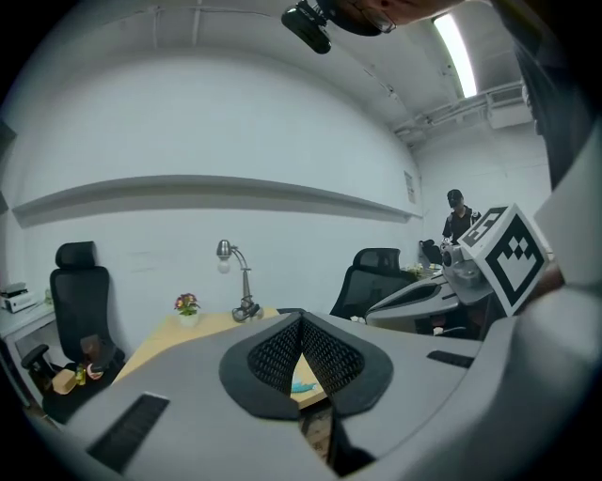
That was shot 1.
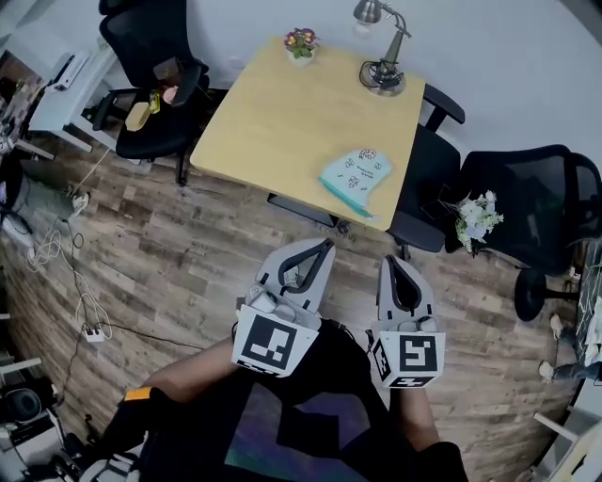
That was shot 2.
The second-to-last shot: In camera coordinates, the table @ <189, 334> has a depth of 0.4 metres.
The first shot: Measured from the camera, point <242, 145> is 0.8 metres away.
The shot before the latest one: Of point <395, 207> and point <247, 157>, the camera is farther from point <395, 207>.
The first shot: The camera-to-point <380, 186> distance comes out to 1.4 metres.
